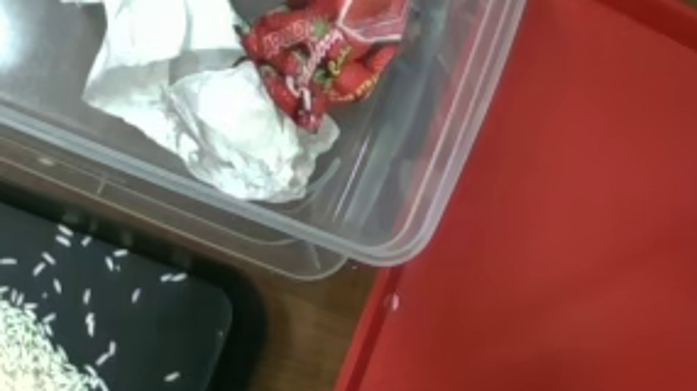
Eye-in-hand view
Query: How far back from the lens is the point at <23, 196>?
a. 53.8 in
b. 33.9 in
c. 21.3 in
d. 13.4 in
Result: d.
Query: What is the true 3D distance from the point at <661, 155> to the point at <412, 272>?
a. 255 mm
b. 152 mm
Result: b.
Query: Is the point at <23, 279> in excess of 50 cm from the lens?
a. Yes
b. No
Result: b.
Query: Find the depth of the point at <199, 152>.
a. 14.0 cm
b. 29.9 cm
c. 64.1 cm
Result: b.
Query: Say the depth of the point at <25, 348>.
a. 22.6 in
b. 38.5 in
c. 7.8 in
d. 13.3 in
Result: d.
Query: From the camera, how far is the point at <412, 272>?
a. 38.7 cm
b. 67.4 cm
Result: a.
